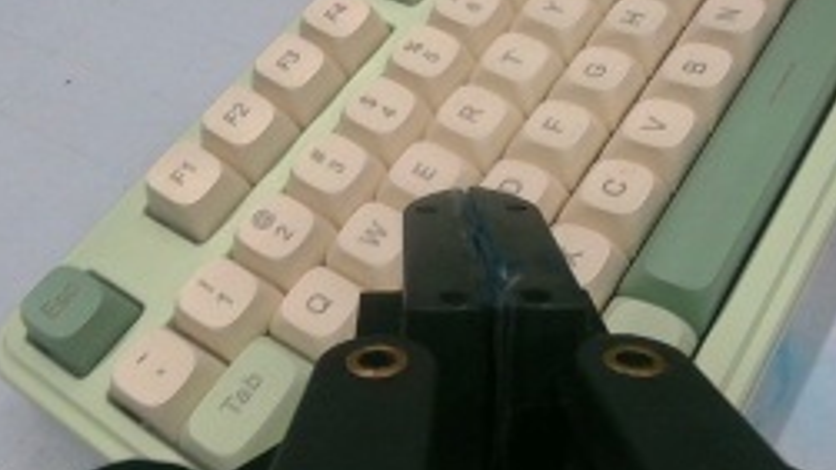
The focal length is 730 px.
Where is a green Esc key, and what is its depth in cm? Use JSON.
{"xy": [81, 315], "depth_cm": 14.7}
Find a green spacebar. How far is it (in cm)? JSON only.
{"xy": [687, 261], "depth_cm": 13.7}
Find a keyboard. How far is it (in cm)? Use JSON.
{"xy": [634, 61], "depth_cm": 16.4}
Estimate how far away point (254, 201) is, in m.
0.164
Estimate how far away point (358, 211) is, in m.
0.154
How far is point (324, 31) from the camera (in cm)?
17.7
